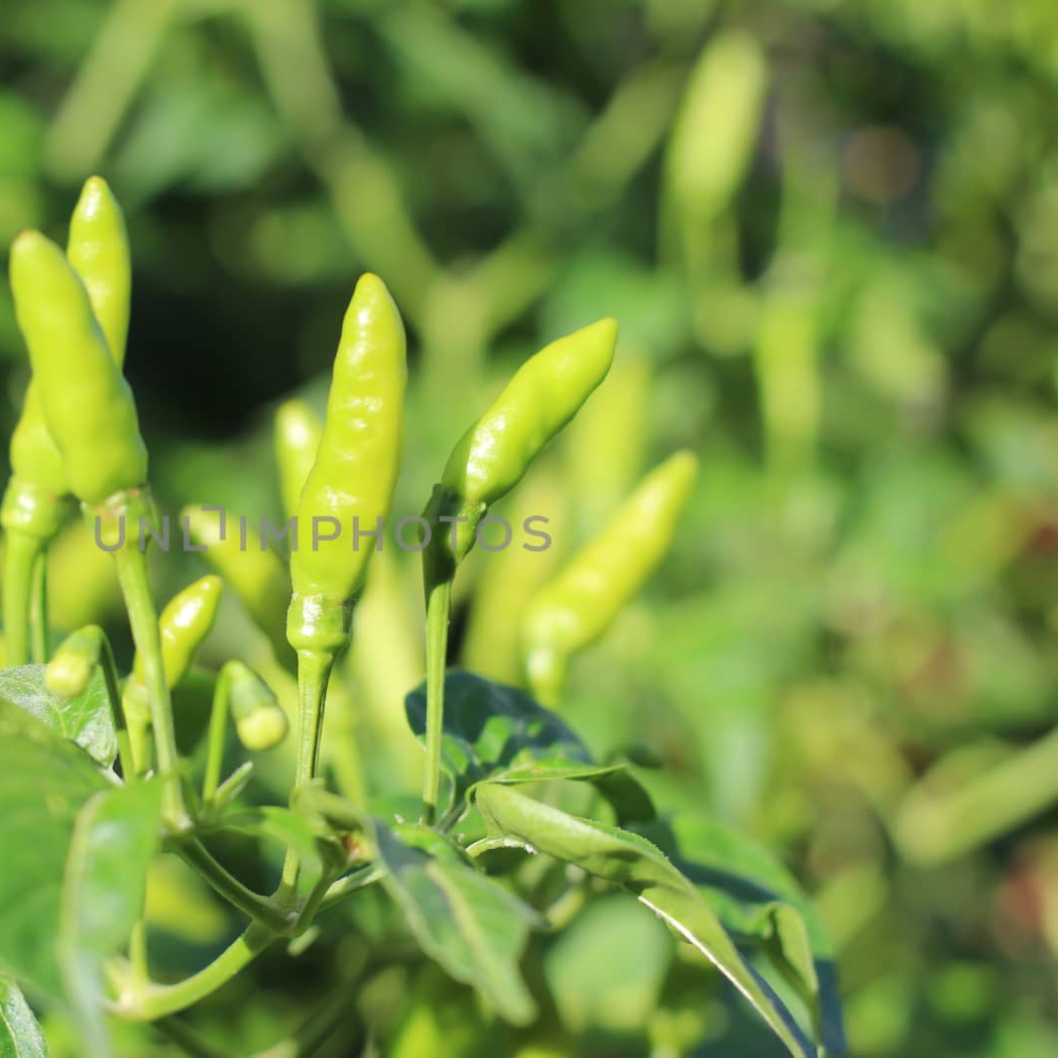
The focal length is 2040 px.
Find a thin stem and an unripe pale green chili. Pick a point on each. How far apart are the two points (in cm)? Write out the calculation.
Thin stem: pixel (150, 669), depth ≈ 18.8 cm
Unripe pale green chili: pixel (347, 508), depth ≈ 19.8 cm
Difference across the image ≈ 2.4 cm
Depth difference = 19.8 - 18.8 = 1.0 cm
Straight-line distance = sqrt(difference across the image^2 + depth difference^2) = sqrt(2.4^2 + 1.0^2) = 2.6 cm
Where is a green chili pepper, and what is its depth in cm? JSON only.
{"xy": [34, 438], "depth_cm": 21.8}
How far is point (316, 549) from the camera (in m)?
0.200
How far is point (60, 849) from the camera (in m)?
0.170
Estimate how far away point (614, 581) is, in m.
0.264
